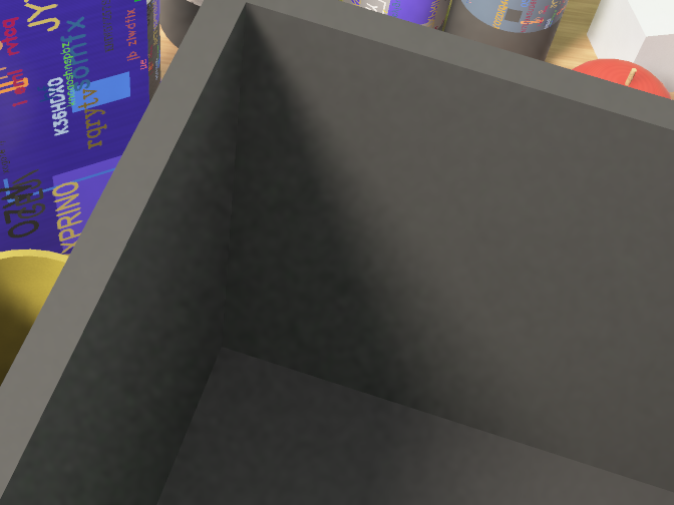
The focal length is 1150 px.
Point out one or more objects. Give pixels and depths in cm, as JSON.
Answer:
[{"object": "block", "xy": [660, 37], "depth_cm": 61.1}]

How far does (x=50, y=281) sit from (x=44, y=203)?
31 mm

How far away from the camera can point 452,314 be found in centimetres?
45.2

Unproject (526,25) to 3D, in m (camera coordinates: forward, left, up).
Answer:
(0.607, -0.099, 0.119)

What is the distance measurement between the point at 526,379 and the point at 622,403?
3.9 centimetres

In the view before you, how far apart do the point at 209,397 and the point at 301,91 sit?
188 millimetres

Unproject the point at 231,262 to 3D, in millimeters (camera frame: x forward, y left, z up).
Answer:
(468, 43, -4)

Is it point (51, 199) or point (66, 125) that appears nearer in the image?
point (66, 125)

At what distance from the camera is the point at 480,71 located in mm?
344

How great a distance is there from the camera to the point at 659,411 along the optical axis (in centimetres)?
46.5

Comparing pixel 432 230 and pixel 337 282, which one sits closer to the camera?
pixel 432 230

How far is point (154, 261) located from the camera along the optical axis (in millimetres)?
335

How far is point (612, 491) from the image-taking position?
1.678ft

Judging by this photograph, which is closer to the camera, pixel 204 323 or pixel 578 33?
pixel 204 323

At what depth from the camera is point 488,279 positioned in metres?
0.426

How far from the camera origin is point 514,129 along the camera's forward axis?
14.14 inches

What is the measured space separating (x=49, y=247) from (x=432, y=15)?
0.260 metres

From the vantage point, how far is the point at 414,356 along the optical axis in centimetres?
48.5
